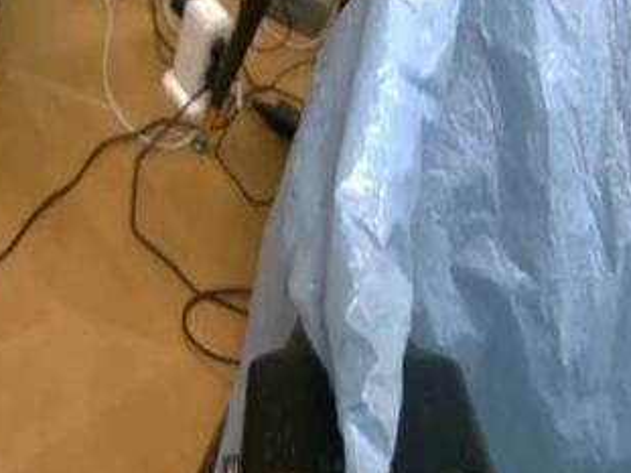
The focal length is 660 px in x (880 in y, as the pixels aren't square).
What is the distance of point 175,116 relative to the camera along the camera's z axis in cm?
134.3

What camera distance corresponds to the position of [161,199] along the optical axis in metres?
1.211

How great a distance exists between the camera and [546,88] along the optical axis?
0.144m

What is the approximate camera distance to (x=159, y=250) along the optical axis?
114.8 centimetres

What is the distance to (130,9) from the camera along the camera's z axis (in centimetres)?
146.4

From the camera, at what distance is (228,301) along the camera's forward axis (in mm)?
1148

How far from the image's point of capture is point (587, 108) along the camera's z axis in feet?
0.489

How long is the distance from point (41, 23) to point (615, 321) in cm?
135.8

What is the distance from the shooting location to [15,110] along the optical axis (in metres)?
1.184

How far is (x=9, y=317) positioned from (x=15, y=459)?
7.10 inches

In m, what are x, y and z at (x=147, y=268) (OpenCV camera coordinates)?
(-0.285, 0.043, 1.117)

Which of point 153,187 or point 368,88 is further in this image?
point 153,187

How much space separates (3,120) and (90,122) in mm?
152

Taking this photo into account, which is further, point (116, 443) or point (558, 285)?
point (116, 443)

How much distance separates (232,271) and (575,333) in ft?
3.449

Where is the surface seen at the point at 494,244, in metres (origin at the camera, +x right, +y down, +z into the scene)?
(0.042, 0.002, 0.156)

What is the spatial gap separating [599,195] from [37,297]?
0.986 metres

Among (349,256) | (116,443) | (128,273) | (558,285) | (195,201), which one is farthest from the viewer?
(195,201)

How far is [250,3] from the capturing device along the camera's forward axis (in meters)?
1.114

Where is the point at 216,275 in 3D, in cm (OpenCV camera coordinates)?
(-17.5, 5.3, 116.9)

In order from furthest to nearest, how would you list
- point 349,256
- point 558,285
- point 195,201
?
point 195,201 → point 558,285 → point 349,256

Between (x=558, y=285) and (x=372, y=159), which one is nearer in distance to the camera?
(x=372, y=159)

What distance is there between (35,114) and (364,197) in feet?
4.003
